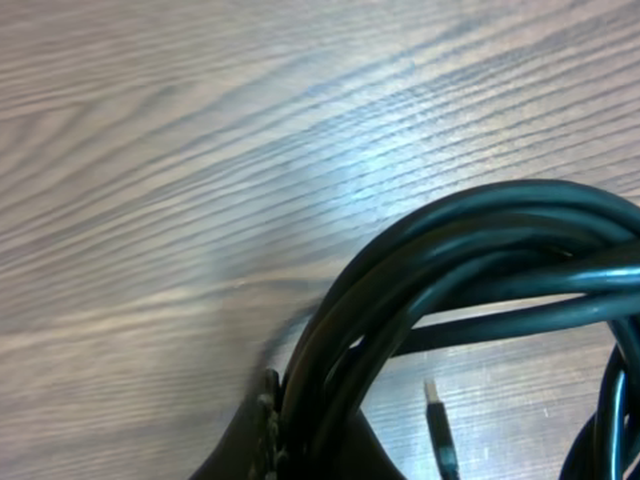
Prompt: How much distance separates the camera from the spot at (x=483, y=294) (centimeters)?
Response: 8.0 cm

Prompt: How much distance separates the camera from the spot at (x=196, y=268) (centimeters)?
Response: 25.3 cm

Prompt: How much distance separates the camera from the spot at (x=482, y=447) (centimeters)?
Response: 25.7 cm

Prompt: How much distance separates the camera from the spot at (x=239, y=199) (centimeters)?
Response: 25.3 cm

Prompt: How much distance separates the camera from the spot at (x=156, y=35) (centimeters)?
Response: 25.1 cm

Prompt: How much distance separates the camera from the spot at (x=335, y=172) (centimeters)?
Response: 25.4 cm

